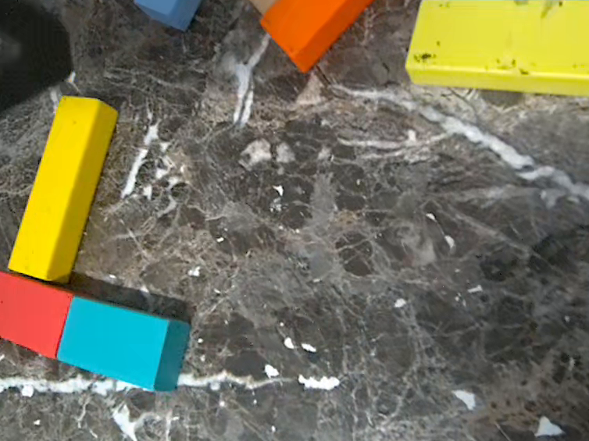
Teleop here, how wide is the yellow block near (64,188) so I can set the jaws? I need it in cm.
Close to 3.3 cm.

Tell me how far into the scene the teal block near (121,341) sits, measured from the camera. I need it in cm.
It's 23.4 cm away.

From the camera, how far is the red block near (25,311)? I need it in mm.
I'd estimate 261 mm.

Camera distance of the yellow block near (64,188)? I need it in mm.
The yellow block near (64,188) sits about 268 mm away.

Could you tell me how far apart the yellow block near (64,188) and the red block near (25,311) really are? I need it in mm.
Looks like 60 mm.

